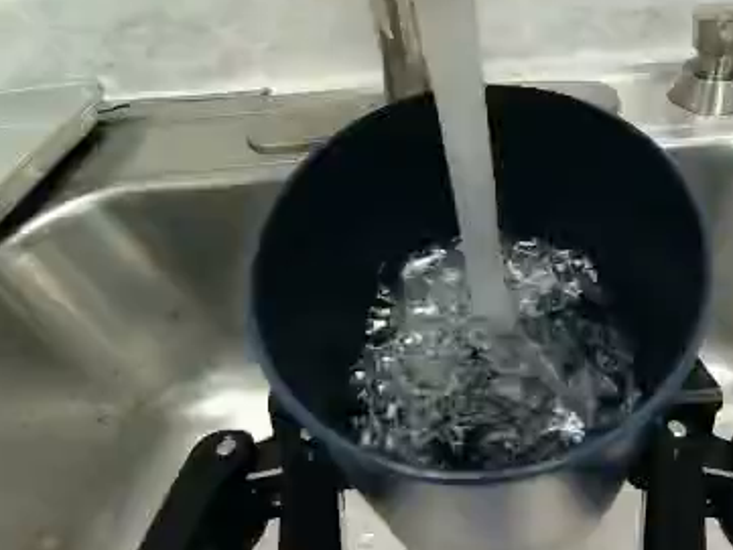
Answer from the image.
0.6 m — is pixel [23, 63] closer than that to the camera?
yes
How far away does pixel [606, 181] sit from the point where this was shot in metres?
0.112 m
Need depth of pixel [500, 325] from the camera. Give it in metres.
0.130 m
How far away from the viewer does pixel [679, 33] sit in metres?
0.304 m
